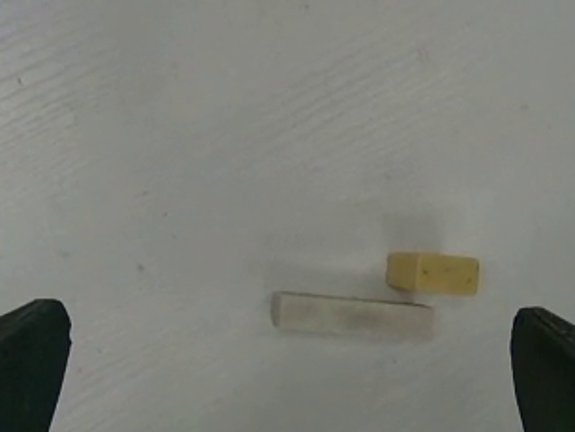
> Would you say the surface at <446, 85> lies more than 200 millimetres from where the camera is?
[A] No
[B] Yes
B
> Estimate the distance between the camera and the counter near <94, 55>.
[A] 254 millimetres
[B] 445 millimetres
A
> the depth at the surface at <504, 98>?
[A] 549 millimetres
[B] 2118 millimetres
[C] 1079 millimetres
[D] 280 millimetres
D
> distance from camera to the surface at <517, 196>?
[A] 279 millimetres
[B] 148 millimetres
A
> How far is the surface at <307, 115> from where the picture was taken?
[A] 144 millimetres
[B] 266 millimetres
B
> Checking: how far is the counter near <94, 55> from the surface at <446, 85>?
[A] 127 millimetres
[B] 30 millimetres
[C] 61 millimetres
A
